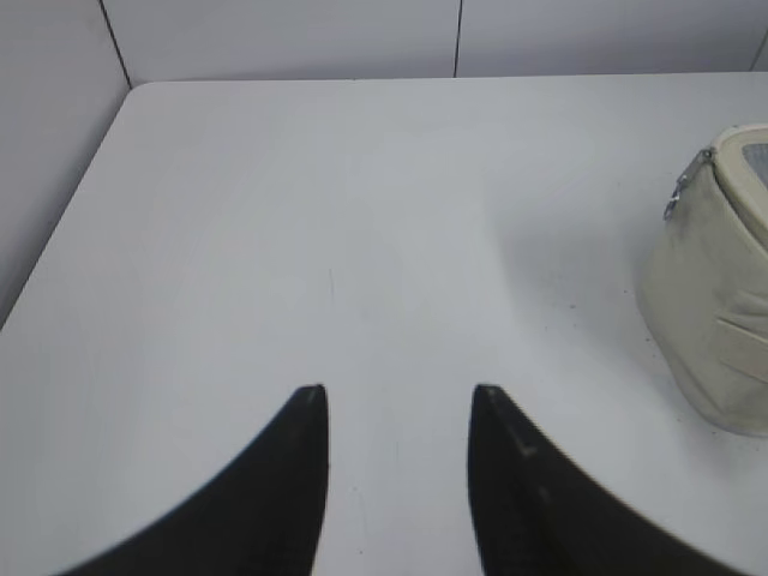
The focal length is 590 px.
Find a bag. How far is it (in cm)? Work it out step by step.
Location: (708, 312)
Edges: (702, 149), (702, 415)
Size in pixels = 415 - 149 = 266 px
Physical size ~ 17.6 cm
Depth = focal length * physical size / size in pixels = 590 * 17.6 / 266 = 39.0 cm
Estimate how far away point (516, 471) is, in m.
0.085
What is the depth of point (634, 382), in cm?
41.6
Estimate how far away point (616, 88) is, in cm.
67.1
